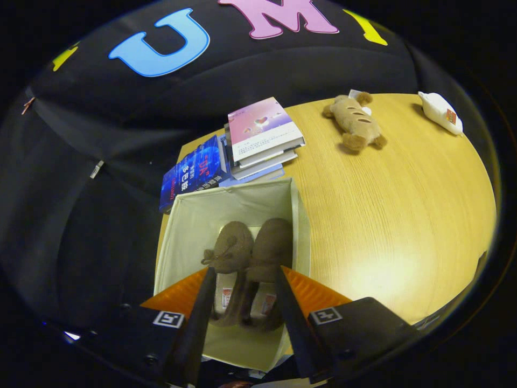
> Distance of the open pale fabric storage box at (196, 216) relative to the point at (278, 92)?
About 22.6 inches.
> What distance is the open pale fabric storage box at (196, 216) from the camera at?
About 11.9 inches.
> I want to know how far the point at (365, 300) is from the camera.
About 2.6 inches.
> How far is it from the point at (206, 148) over to the point at (348, 103)?
About 17.7 inches.
> depth from camera for the point at (206, 148)
About 19.6 inches.
> Let me know the depth of the point at (243, 85).
About 20.4 inches.
> What's the depth of the point at (278, 92) in this frame?
About 21.7 inches.
